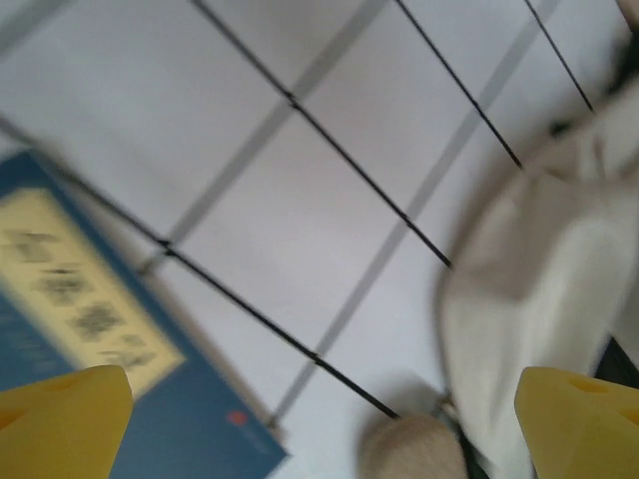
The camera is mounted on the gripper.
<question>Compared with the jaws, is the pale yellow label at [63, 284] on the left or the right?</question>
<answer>Left for the pale yellow label at [63, 284].</answer>
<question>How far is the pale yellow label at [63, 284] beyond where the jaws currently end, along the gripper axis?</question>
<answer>Estimated 63 millimetres.</answer>
